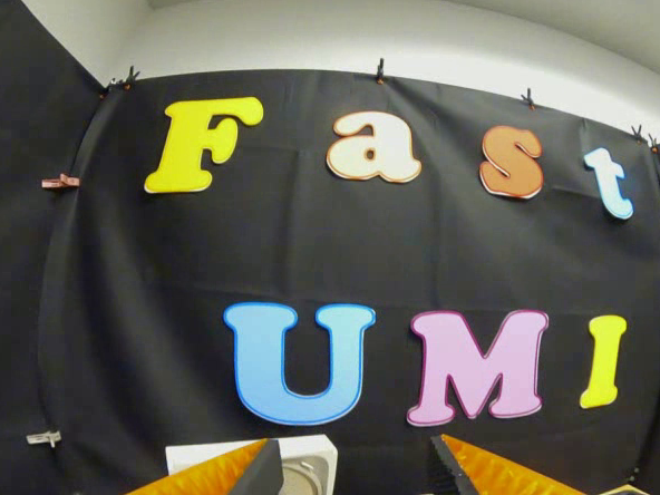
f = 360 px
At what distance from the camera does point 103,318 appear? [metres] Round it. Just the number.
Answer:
0.72
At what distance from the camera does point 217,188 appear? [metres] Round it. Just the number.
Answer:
0.83
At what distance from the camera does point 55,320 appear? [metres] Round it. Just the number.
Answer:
0.69
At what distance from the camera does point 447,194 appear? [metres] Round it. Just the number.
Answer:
0.83
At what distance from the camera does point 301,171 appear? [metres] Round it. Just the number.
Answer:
0.85
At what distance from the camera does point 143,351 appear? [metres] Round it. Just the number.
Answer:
0.71
